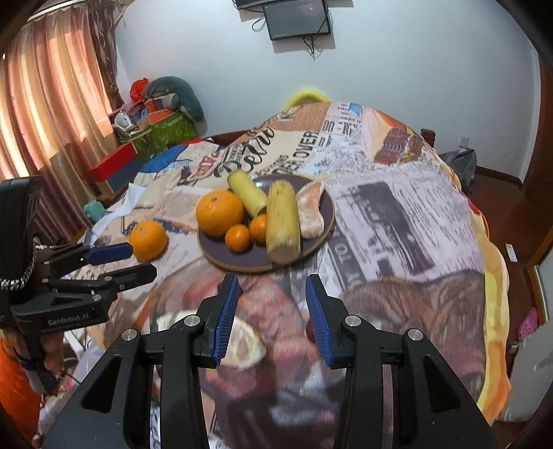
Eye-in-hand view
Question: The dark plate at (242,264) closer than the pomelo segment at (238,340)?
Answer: No.

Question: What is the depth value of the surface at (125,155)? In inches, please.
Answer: I'd say 37 inches.

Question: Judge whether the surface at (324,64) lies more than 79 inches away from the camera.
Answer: No.

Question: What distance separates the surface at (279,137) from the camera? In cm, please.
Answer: I'd say 56 centimeters.

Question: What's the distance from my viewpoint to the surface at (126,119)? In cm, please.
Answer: 138 centimeters.

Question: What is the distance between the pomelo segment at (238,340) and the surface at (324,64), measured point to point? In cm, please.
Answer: Estimated: 153 centimeters.

